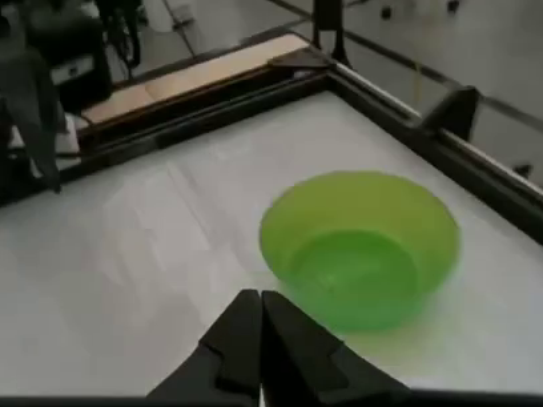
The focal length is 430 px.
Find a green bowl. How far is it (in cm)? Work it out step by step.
Location: (358, 229)
Opposite edges: (299, 183), (421, 305)
Size in the image = √((421 − 299)² + (305 − 183)²) = 173 px
Physical size ≈ 12.7 cm
Distance from the camera = focal length × physical size / size in the image = 430 × 12.7 / 173 = 31.6 cm
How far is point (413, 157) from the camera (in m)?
0.399
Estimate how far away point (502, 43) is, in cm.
211.7
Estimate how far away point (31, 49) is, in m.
0.243
